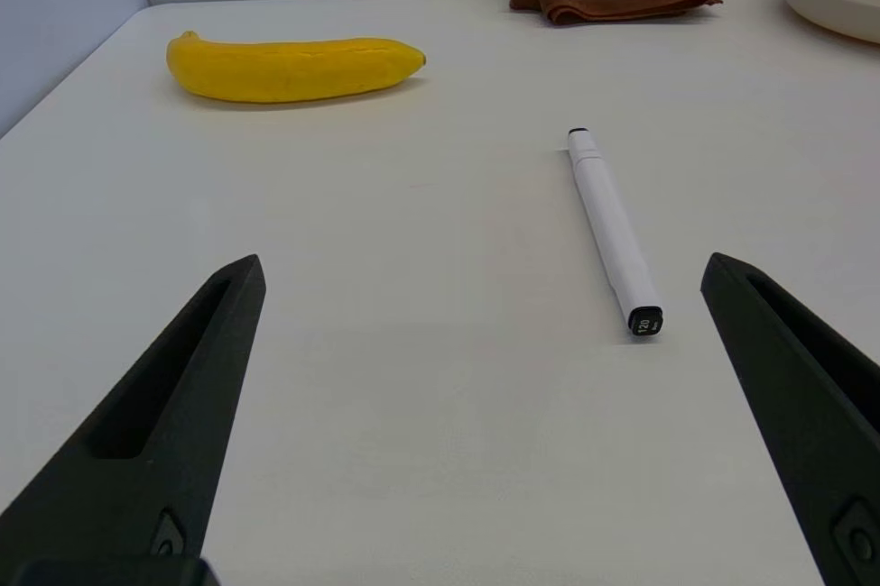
Which way the yellow banana at [319, 68] moves to reach the marker at [621, 253], left or right in the image: right.
Sliding the yellow banana at [319, 68] over to the marker at [621, 253] would move it in the image in this vertical direction: down.
Pushing the marker at [621, 253] to the yellow banana at [319, 68] moves it, in depth from the camera, farther
